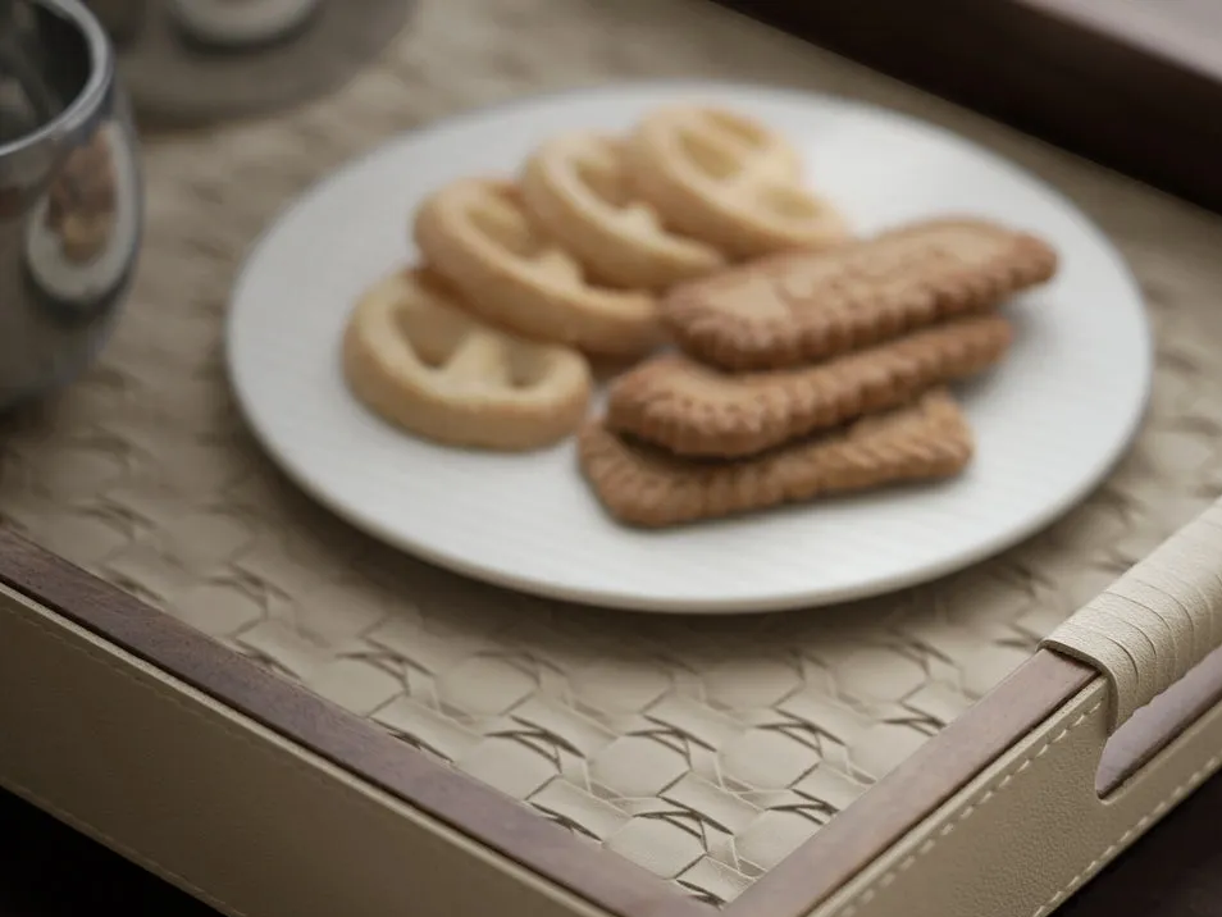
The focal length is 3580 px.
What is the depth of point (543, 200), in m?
0.669
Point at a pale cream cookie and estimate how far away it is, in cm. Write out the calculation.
Location: (456, 372)
Endpoints: (346, 329), (579, 418)
Span in the image = √((579 − 346)² + (418 − 329)²) = 249 px
True span ≈ 4.5 cm
Distance = focal length × true span ÷ span in the image = 3580 × 4.5 ÷ 249 = 64.7 cm
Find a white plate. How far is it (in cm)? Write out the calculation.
Location: (720, 560)
Endpoints: (236, 368), (1150, 383)
Span in the image = √((1150 − 236)² + (383 − 368)²) = 914 px
True span ≈ 16.7 cm
Distance = focal length × true span ÷ span in the image = 3580 × 16.7 ÷ 914 = 65.4 cm
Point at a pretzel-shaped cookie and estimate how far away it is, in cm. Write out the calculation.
Location: (525, 274)
Endpoints: (422, 202), (648, 351)
Span in the image = √((648 − 422)² + (351 − 202)²) = 271 px
True span ≈ 5.0 cm
Distance = focal length × true span ÷ span in the image = 3580 × 5.0 ÷ 271 = 66.1 cm
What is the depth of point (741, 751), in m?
0.600
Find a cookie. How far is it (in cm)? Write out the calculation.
Location: (792, 395)
Endpoints: (610, 425), (1007, 346)
Span in the image = √((1007 − 610)² + (425 − 346)²) = 405 px
True span ≈ 7.1 cm
Distance = focal length × true span ÷ span in the image = 3580 × 7.1 ÷ 405 = 62.8 cm
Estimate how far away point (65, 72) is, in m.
0.653
